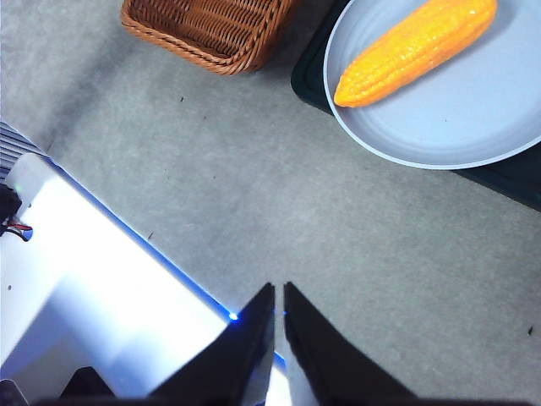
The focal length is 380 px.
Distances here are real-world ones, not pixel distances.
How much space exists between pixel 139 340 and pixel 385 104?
1.078ft

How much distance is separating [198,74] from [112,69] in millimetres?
143

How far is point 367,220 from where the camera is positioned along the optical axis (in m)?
0.324

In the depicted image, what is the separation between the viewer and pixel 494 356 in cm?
26.7

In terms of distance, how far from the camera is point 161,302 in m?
0.387

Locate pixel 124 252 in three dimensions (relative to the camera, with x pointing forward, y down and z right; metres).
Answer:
(0.422, 0.056, -0.168)

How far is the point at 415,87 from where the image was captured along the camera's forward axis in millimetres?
327

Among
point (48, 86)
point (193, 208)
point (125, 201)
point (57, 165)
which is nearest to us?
point (193, 208)

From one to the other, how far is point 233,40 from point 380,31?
0.159m

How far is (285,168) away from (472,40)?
0.606 feet

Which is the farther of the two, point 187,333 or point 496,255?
point 187,333

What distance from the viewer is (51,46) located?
1.871ft

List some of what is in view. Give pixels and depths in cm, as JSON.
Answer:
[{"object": "basket", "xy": [207, 29], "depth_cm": 43.9}, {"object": "corn", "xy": [414, 50], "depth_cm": 29.1}, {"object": "plate", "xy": [473, 118], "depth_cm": 30.3}]

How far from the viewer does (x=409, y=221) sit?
0.310 meters

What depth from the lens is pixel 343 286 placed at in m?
0.320

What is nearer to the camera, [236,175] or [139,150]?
[236,175]

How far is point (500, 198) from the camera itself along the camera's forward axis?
288 mm

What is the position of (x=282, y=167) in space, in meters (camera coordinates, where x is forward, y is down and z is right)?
(0.368, -0.034, 0.005)
